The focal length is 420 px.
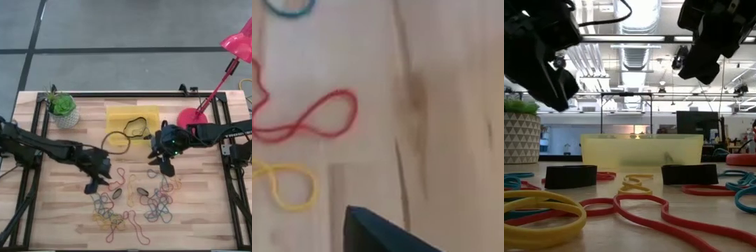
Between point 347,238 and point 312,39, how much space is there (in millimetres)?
239

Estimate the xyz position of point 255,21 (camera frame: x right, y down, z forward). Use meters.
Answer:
(-0.097, -0.085, 0.329)

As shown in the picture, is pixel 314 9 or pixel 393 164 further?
pixel 314 9

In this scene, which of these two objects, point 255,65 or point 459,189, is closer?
point 459,189

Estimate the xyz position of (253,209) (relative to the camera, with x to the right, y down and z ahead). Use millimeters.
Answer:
(-79, 54, 258)

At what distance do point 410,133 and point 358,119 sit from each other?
0.034m

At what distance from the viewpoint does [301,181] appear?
267 mm

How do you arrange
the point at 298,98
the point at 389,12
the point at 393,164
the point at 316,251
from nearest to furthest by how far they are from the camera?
the point at 316,251 < the point at 393,164 < the point at 298,98 < the point at 389,12

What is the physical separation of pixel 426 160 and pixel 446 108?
0.127 ft

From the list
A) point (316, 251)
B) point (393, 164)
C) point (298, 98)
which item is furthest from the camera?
point (298, 98)

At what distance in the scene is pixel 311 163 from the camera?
0.273 m

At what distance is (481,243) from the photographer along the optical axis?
0.251 meters

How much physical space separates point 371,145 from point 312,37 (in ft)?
0.327

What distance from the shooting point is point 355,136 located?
281mm

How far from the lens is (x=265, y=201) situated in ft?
0.856

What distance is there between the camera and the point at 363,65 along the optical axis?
306mm

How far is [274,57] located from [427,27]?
0.366 feet

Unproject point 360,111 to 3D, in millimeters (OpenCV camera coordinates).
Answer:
(-13, -9, 290)

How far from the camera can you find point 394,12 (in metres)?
0.327

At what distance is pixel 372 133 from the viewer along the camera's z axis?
28.2cm

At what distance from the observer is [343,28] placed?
1.056 ft

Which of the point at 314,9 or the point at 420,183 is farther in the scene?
the point at 314,9

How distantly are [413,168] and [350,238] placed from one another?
6.76 inches
